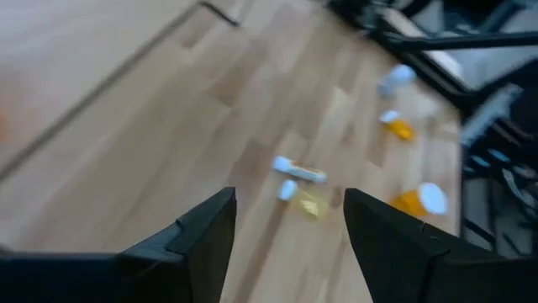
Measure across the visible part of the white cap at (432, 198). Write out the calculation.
True size ~ 4.5 cm
Edge pixels: (432, 183), (432, 213)
Apparent size = 213 - 183 = 30 px
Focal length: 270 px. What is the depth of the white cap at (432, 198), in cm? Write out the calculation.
Distance = focal length * true size / apparent size = 270 * 4.5 / 30 = 40.5 cm
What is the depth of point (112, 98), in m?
0.311
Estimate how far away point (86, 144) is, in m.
0.282
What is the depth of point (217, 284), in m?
0.082
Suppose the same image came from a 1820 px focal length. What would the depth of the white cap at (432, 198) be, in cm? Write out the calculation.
Distance = focal length * true size / apparent size = 1820 * 4.5 / 30 = 273.0 cm
